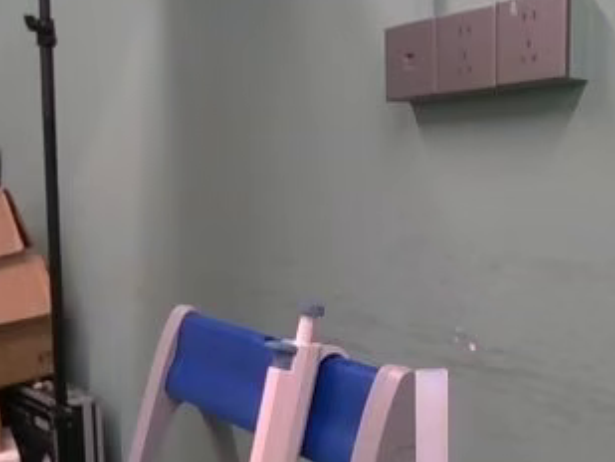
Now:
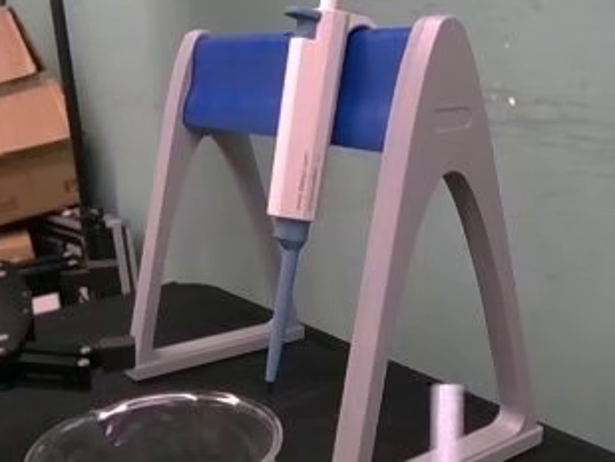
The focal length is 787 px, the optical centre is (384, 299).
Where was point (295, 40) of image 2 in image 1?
[273, 370]
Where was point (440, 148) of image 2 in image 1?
out of view
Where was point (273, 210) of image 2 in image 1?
out of view
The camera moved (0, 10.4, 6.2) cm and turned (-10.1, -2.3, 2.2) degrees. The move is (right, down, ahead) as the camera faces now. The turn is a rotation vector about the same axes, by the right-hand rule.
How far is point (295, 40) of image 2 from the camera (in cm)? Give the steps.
Match in image 1: (273, 370)
Lens distortion: small
Without the rotation = (273, 370) rotated by (10.1, 2.3, -2.2) degrees = (305, 235)
Disparity in y = 235 − 40 = 195 px
Pixels from centre = 235 − 299 = -64 px
Depth = (focal length × move down − pixels from centre × move ahead) ÷ disparity = (787 × 10.4 − (-64) × 6.2) ÷ 195 = (8184.8 − (-396.8)) ÷ 195 = 8581.6 ÷ 195 = 44.0 cm
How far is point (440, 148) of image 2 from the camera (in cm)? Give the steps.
Match in image 1: out of view, so can't triangulate
Depth by eye ≈ 41.6 cm
